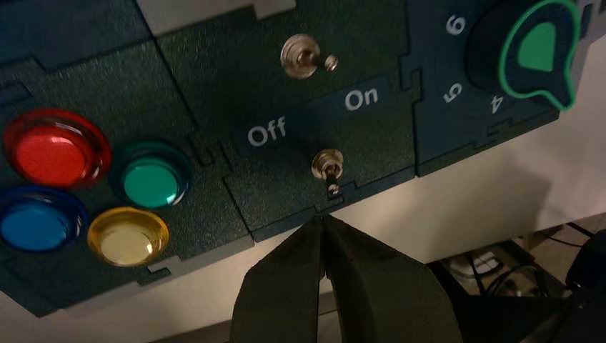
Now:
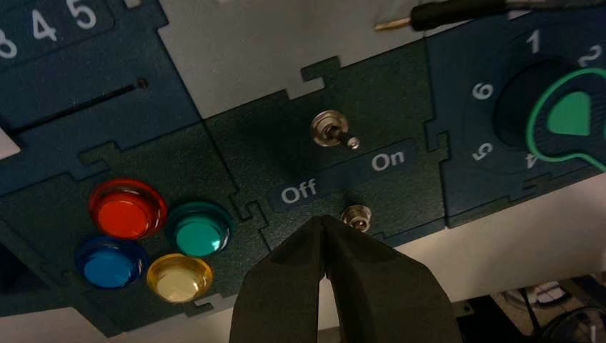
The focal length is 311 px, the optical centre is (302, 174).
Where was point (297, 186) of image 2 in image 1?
[265, 126]
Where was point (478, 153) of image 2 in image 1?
[449, 95]
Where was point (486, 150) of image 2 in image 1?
[456, 91]
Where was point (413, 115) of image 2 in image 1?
[388, 47]
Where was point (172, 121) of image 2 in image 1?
[114, 36]
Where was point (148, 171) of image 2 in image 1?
[85, 100]
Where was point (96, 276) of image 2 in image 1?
[19, 238]
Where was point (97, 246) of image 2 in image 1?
[19, 198]
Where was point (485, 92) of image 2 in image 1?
[458, 27]
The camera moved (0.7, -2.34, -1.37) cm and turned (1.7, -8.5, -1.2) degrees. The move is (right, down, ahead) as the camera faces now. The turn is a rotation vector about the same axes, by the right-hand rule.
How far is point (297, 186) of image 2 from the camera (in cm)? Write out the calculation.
In image 1: (265, 126)
Lens distortion: small
Without the rotation = (265, 126) rotated by (-1.7, 8.5, 1.2) degrees = (312, 135)
Parallax in y = 135 − 186 = -51 px
Pixels from centre = 135 − 174 = -39 px
Depth = (focal length × move down − pixels from centre × move ahead) / parallax = (311 × (-2.34) − (-39) × (-1.37)) / (-51) = (-727.74 − 53.43) / (-51) = -781.17 / (-51) = 15.3 cm
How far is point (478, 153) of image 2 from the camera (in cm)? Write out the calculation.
In image 1: (449, 95)
Lens distortion: small
Without the rotation = (449, 95) rotated by (-1.7, 8.5, 1.2) degrees = (511, 102)
Parallax in y = 102 − 153 = -51 px
Pixels from centre = 102 − 174 = -72 px
Depth = (focal length × move down − pixels from centre × move ahead) / parallax = (311 × (-2.34) − (-72) × (-1.37)) / (-51) = (-727.74 − 98.64) / (-51) = -826.38 / (-51) = 16.2 cm
